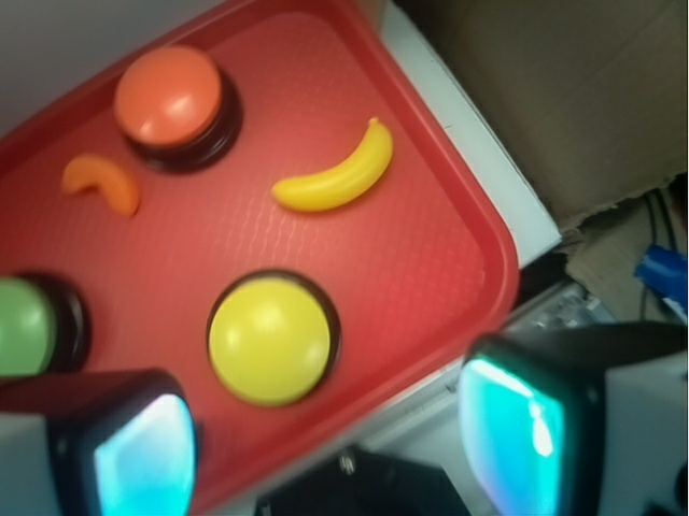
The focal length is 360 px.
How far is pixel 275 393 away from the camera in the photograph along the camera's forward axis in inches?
8.14

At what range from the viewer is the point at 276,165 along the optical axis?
9.86 inches

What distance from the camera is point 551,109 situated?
0.224 metres

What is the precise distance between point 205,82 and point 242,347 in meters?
0.168

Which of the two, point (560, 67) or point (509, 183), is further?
point (509, 183)

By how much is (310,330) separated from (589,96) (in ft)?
0.710

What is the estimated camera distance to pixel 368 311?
0.240m

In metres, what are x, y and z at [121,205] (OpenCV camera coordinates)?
(-0.142, -0.040, 0.240)

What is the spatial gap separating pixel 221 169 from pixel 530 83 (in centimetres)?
21.9

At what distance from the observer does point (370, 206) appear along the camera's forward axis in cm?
24.8

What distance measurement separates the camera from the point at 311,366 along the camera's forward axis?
20.6 cm

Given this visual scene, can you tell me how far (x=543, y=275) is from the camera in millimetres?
250

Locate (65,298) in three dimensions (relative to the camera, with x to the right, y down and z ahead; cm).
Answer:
(-17.6, 2.4, 22.8)

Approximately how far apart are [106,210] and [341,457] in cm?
23.2

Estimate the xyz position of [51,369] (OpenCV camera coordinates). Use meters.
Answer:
(-0.173, 0.067, 0.210)

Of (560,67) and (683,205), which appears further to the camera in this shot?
(683,205)

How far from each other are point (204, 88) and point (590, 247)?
283mm

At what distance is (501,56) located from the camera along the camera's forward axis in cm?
23.5

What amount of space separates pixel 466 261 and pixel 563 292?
0.073 m

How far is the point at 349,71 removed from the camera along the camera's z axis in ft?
0.854
